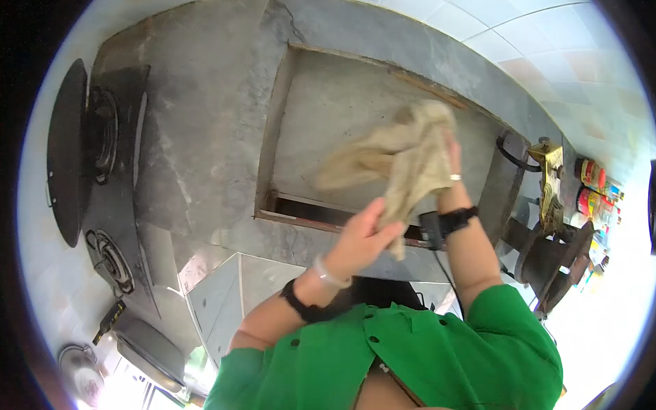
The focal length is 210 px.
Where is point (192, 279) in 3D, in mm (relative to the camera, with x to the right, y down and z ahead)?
(-394, 209, 494)

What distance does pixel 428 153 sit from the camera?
0.297 metres

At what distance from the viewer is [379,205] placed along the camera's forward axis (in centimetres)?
28.1

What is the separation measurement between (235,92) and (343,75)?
28.0 cm

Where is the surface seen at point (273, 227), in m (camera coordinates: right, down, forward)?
(-0.117, 0.047, 0.444)

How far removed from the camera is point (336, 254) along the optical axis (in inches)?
10.43

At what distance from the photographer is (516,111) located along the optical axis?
34.6 cm

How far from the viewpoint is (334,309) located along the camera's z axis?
0.314m

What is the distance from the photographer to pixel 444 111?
34.4 cm

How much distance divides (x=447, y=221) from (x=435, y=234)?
0.032m

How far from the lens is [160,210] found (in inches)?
16.96

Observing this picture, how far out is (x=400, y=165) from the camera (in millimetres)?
327

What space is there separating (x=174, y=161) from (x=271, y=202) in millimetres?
280

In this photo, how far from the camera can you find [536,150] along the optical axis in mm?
307

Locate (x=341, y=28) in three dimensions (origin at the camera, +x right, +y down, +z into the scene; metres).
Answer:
(0.019, -0.343, 0.307)
